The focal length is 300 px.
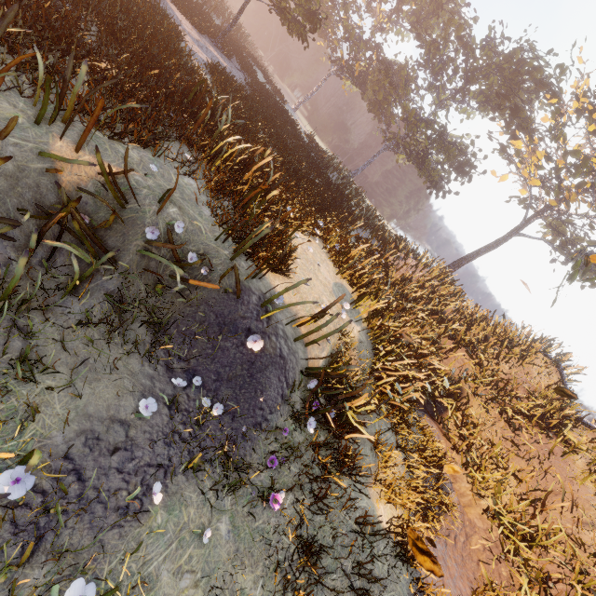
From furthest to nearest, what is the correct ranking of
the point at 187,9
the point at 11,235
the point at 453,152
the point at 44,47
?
the point at 453,152 > the point at 187,9 > the point at 44,47 > the point at 11,235

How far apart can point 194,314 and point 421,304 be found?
1172 centimetres

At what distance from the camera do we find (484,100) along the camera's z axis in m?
27.9

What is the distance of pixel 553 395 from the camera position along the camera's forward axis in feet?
40.3

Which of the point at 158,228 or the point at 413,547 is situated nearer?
the point at 413,547

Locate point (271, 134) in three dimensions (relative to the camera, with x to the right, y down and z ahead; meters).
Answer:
(-1.27, -7.82, 14.25)

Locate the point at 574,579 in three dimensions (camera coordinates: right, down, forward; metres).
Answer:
(7.03, 7.17, 7.59)

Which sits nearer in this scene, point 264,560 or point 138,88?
point 264,560

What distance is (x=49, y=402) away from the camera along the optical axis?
327 cm

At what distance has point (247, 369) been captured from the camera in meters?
5.02

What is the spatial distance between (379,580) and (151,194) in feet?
23.4

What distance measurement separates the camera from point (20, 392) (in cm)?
312

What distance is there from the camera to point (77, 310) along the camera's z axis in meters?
4.08

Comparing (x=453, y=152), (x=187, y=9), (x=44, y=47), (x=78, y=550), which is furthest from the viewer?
(x=453, y=152)

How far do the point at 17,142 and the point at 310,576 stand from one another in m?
6.98

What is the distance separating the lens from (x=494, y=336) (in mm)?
14461

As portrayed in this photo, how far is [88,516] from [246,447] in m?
2.13

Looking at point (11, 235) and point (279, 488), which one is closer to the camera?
point (11, 235)

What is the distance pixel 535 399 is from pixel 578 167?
1909 centimetres

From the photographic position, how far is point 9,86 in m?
3.89

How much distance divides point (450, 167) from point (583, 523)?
31.8 meters

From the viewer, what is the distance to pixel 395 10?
31500mm

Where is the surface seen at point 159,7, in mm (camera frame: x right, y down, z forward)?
(-5427, -11385, 11695)
